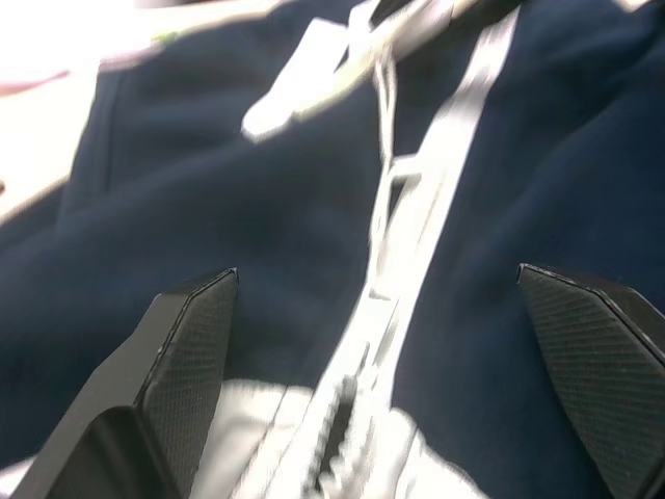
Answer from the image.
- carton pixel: not in this picture
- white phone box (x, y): no white phone box in view
- zipper (x, y): <416, 229>
- camera depth of point <267, 29>: 0.186 m
- 3D dist point <236, 397> to point <145, 230>: 0.048 m
